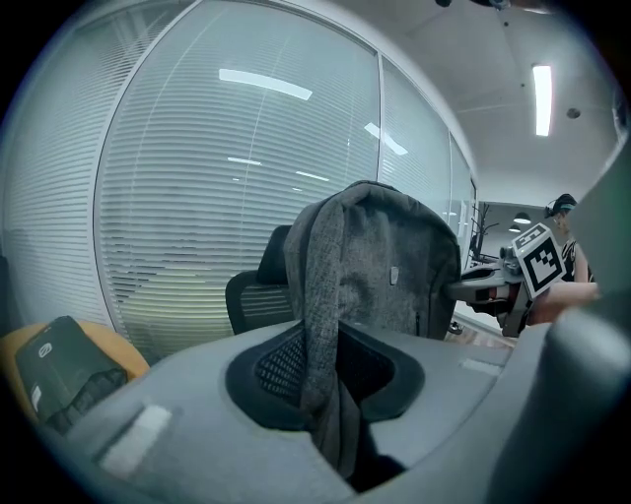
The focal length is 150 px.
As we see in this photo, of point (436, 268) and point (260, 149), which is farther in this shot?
point (260, 149)

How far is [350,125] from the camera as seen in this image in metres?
0.514

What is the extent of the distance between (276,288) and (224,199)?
310 millimetres

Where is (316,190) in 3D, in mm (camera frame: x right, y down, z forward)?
(2, -219, 515)

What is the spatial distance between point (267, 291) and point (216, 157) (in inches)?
17.01

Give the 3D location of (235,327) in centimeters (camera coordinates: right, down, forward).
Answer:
(-22.4, 21.2, 35.5)

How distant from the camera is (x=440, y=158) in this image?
0.879 m

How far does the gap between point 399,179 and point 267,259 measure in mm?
758

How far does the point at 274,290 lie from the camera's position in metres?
0.423

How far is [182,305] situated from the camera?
379 millimetres

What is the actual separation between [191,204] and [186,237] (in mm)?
100

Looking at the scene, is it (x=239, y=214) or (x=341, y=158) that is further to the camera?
(x=341, y=158)

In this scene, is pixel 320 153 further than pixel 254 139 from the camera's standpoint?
Yes

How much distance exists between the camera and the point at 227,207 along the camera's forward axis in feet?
1.302

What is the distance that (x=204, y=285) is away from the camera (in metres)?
0.407

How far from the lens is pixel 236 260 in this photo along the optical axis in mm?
440

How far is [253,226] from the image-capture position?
0.446 m
